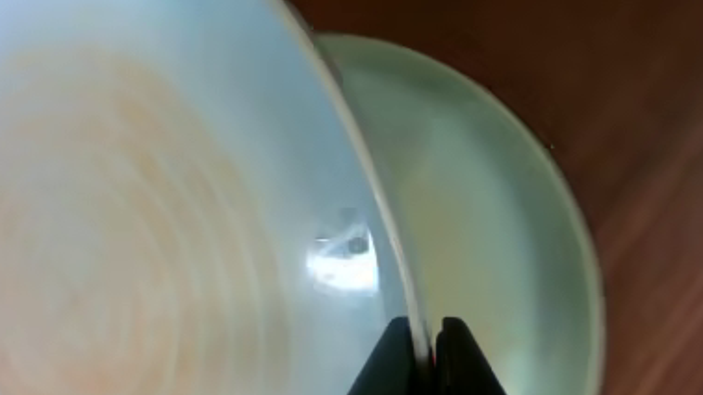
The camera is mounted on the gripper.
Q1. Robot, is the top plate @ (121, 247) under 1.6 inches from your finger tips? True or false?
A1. False

